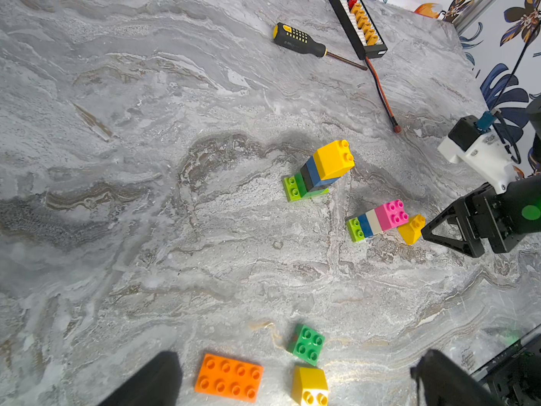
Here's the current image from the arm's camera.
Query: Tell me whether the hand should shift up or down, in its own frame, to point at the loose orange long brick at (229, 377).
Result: down
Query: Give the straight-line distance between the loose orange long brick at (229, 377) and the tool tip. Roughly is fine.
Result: 8 inches
